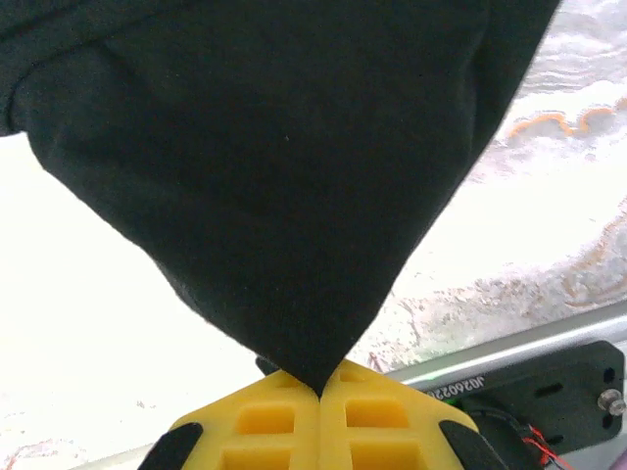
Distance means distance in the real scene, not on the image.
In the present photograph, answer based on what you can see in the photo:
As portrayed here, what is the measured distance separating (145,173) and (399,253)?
0.11 meters

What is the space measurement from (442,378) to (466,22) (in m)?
0.17

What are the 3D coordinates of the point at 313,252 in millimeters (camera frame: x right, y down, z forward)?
(0, 7, 161)

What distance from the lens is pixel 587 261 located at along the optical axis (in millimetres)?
192

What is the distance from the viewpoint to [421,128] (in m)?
0.15

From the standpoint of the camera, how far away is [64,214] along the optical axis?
0.503ft

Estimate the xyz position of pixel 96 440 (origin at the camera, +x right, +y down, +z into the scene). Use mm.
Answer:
(-111, 105, 193)

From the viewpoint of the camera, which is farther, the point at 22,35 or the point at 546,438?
the point at 546,438

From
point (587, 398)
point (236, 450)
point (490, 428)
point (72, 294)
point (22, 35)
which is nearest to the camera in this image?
point (236, 450)

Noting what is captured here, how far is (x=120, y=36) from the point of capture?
13.5cm

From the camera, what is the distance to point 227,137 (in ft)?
0.48

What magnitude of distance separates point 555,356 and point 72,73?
267 mm

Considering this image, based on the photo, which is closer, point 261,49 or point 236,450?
point 236,450

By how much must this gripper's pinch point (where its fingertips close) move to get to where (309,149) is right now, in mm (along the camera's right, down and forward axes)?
(-3, -69, 58)

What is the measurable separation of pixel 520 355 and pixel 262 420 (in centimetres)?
18.7

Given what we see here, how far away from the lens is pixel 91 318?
171mm

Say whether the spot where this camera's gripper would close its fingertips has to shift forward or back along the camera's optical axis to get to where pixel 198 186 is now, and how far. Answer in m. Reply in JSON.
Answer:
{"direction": "forward", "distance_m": 0.056}

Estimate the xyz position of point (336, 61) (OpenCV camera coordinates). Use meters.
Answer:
(0.008, -0.065, 0.143)

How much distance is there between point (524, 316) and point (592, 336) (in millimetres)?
47

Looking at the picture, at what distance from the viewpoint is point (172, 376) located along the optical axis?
0.19 m

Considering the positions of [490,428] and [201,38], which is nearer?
[201,38]

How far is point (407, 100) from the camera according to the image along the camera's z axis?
15.0 cm

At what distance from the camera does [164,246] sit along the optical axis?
15.0 centimetres

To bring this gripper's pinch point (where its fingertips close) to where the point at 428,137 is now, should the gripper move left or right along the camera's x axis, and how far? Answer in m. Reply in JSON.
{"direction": "right", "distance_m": 0.045}

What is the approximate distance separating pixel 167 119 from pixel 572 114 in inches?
6.66

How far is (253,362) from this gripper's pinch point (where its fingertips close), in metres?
0.10

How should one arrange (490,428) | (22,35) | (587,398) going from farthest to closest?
(587,398) → (490,428) → (22,35)
